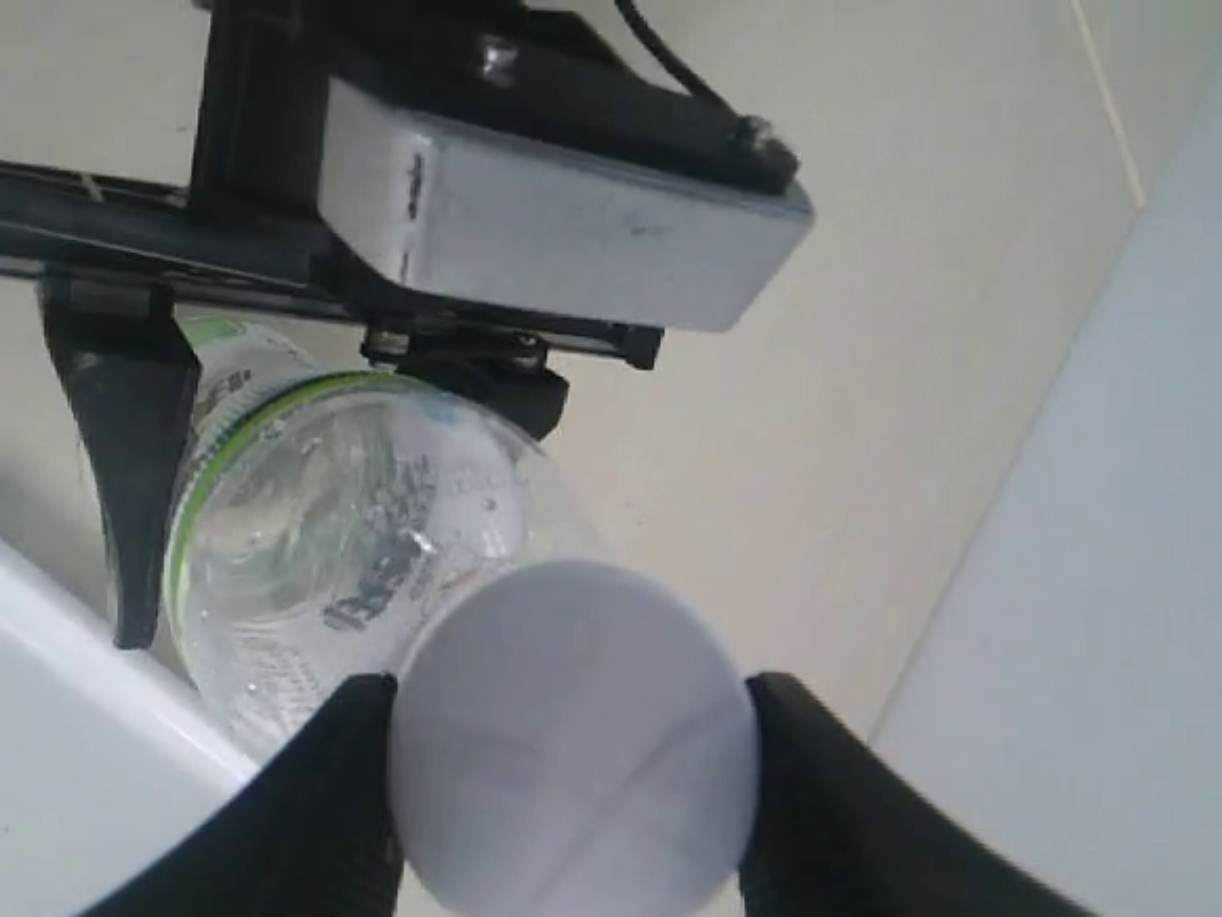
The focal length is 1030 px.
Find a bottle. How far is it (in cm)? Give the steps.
Pixel: (314, 493)
Endpoints: (164, 579), (459, 397)
Size in pixels = √((459 − 164)² + (579 − 397)²) = 347 px
True size ≈ 6.2 cm
Depth = focal length × true size ÷ size in pixels = 1030 × 6.2 ÷ 347 = 18.4 cm
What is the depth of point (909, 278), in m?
0.549
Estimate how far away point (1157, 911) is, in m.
0.429
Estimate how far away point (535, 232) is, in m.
0.136
